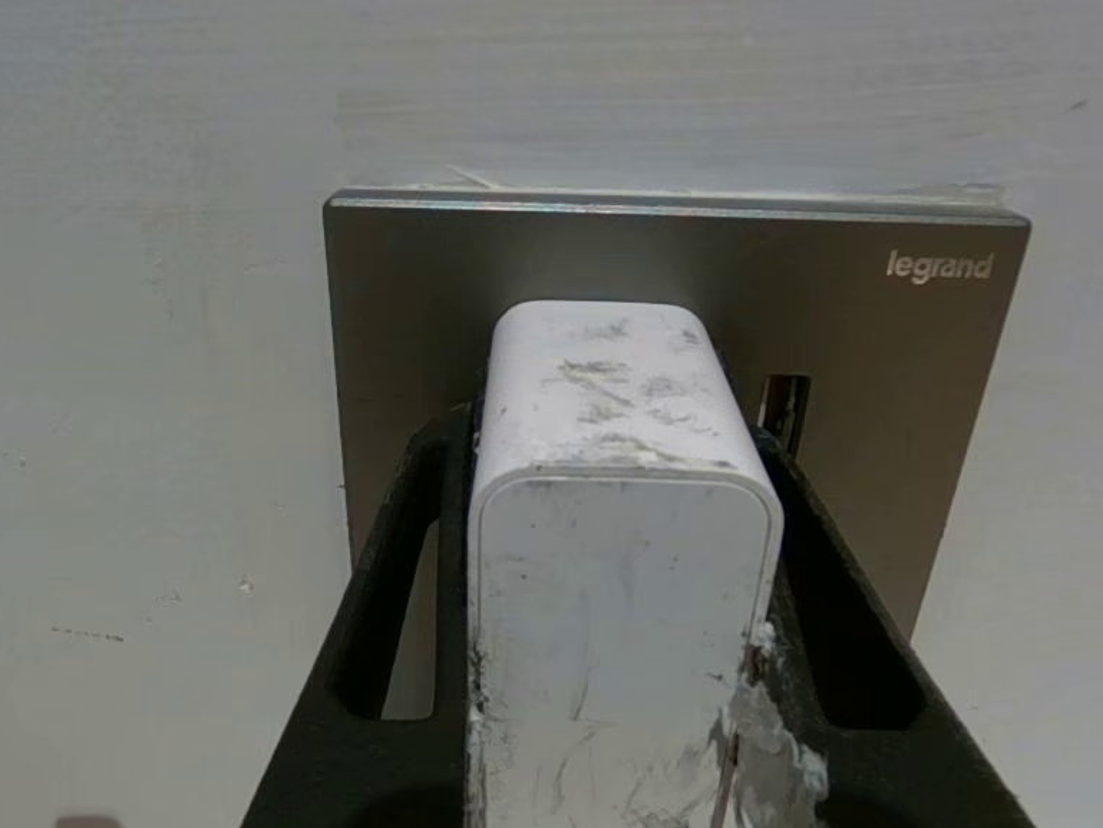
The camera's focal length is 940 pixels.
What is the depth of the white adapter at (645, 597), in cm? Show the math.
Real size ≈ 3.1 cm
Edge pixels: (468, 584), (767, 607)
Apparent size = sqrt((767 - 468)^2 + (607 - 584)^2) = 300 px
Distance from the camera = focal length * real size / apparent size = 940 * 3.1 / 300 = 9.7 cm
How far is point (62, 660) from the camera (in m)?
0.165
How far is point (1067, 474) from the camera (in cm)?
14.7
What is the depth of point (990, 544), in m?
0.154
